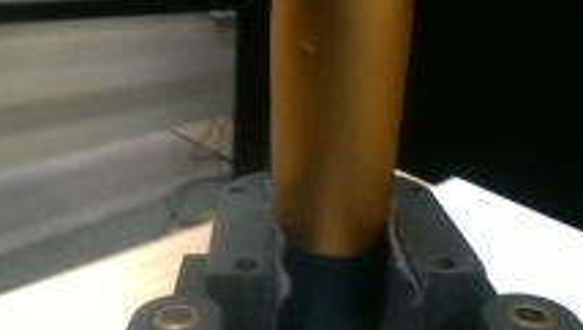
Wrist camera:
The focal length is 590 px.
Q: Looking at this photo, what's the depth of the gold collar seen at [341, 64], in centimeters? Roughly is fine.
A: 8
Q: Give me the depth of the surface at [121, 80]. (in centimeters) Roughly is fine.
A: 159
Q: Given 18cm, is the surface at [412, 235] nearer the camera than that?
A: yes
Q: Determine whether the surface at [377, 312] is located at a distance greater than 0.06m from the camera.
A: yes
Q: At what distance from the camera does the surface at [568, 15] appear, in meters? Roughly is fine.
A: 0.99
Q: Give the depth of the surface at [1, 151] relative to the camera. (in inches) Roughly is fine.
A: 55
